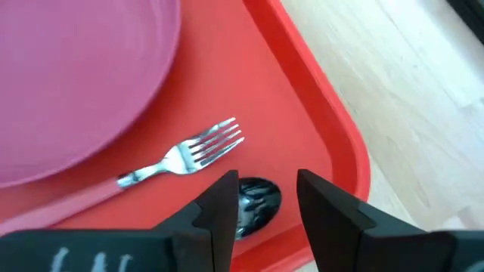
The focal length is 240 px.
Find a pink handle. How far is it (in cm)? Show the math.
Location: (39, 218)
Endpoints: (57, 201), (64, 219)
Span in pixels = √((64 - 57)² + (219 - 201)²) = 19 px
Physical span ≈ 1.5 cm
Depth = focal length · physical span / span in pixels = 240 · 1.5 / 19 = 18.9 cm
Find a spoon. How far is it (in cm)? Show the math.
Location: (259, 193)
Endpoints: (257, 230), (261, 178)
Span in pixels = √((261 - 257)² + (230 - 178)²) = 52 px
Physical span ≈ 3.6 cm
Depth = focal length · physical span / span in pixels = 240 · 3.6 / 52 = 16.6 cm
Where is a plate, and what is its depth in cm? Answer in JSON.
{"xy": [88, 49], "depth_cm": 21.4}
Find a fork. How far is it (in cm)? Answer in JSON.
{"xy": [193, 154], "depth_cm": 19.1}
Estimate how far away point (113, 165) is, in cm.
19.6
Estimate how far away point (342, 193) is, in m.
0.079
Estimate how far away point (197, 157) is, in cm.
19.1
